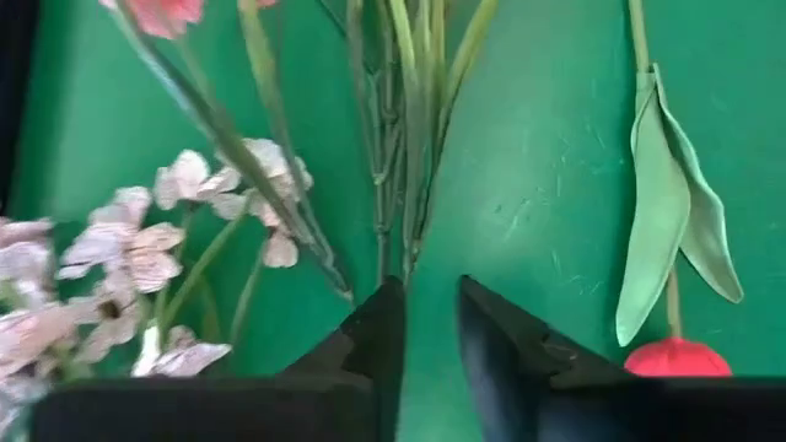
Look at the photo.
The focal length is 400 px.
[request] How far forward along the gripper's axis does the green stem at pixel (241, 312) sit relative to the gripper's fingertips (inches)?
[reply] About 1.6 in.
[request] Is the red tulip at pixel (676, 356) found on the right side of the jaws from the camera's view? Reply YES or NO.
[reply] YES.
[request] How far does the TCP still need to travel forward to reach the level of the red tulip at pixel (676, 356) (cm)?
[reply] About 2.2 cm.
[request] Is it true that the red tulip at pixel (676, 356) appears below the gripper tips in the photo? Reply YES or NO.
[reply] YES.
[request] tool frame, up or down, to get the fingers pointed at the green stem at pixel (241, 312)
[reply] Down.
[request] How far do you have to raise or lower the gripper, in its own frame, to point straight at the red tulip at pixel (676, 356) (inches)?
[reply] 1.5 in down.
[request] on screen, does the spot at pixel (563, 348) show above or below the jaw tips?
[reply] Below.
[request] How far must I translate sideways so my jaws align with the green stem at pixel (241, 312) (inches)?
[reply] 2.9 in to the left.
